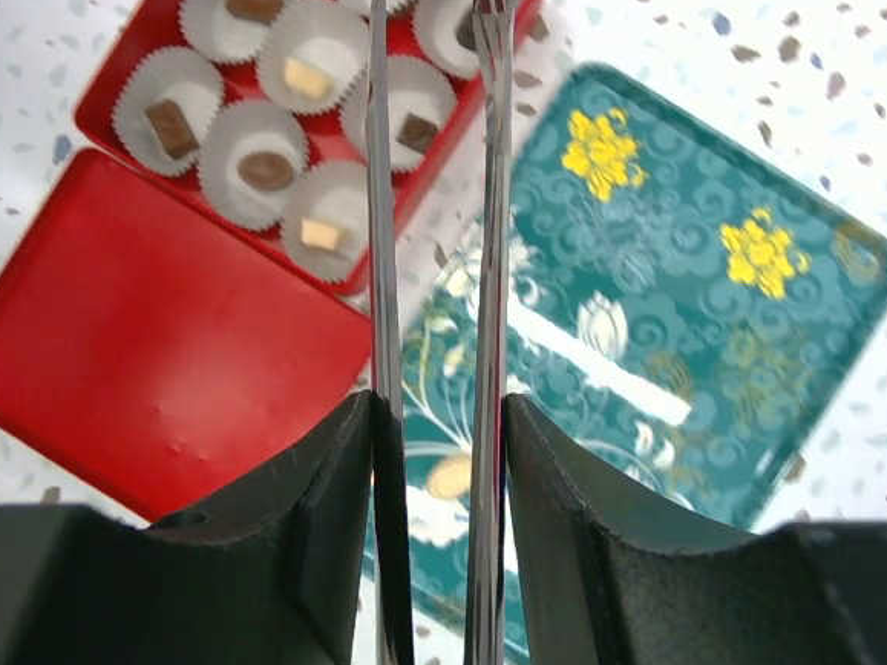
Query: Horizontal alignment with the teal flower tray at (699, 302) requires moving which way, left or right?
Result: Right, no doubt.
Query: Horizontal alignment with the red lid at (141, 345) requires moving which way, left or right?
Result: Left, no doubt.
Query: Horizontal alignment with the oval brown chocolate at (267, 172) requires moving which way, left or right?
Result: Left, no doubt.
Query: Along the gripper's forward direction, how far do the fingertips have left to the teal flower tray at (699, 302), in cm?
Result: Close to 19.9 cm.
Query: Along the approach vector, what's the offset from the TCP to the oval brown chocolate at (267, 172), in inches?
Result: 9.9 in in the pointing direction.
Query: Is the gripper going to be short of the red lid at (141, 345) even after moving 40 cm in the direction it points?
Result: no
